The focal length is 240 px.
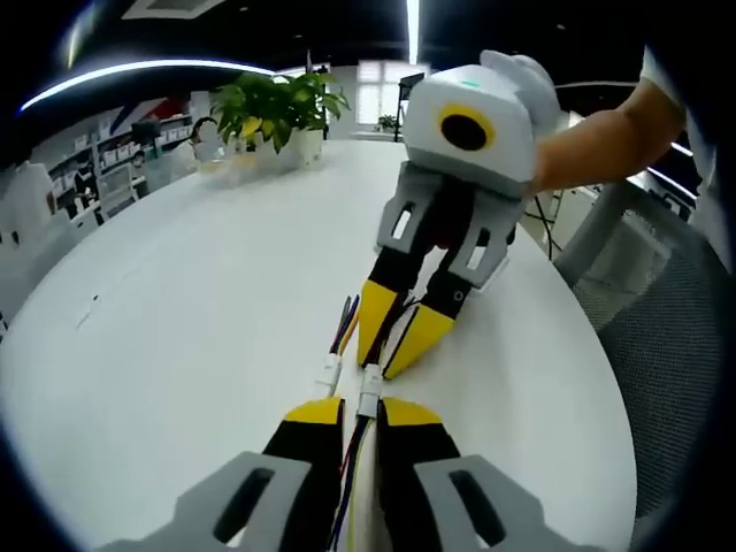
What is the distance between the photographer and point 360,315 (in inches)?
5.53

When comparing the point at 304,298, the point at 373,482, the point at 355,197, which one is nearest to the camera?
the point at 373,482

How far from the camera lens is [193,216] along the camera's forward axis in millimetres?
357

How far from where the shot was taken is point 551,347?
0.497ft

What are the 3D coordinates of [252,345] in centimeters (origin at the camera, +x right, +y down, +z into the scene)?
(-7.8, 4.2, 15.2)

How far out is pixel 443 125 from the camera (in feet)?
0.319

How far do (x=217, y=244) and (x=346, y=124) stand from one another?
17.444 feet

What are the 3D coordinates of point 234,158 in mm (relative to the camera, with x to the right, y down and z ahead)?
(-327, -319, 482)

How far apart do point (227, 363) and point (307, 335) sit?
0.201 feet

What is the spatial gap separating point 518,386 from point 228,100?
763 mm

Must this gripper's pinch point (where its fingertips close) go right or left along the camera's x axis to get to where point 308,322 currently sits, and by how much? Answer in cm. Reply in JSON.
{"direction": "left", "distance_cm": 3.8}

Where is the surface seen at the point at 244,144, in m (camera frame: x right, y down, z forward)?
(-0.382, -0.449, 0.606)

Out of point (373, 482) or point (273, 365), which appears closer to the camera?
point (373, 482)

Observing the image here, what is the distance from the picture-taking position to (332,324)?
172 mm

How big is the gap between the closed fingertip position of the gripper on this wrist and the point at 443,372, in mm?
55

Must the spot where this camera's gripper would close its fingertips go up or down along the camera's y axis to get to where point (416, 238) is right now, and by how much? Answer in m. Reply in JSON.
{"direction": "up", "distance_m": 0.079}

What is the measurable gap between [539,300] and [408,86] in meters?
3.110

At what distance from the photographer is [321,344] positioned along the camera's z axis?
158mm

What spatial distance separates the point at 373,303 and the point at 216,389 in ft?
0.374

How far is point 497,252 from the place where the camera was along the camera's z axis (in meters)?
0.122

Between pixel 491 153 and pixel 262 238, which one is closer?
pixel 491 153

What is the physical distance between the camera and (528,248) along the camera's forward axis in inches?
11.25

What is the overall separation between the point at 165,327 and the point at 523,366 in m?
0.290

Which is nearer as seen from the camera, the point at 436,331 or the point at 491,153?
the point at 491,153

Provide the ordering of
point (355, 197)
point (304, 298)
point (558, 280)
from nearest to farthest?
1. point (304, 298)
2. point (558, 280)
3. point (355, 197)

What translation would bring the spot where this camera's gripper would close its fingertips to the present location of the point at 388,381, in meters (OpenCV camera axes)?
(0.017, 0.007, 0.012)

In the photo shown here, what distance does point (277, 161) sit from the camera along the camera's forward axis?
55.1 cm
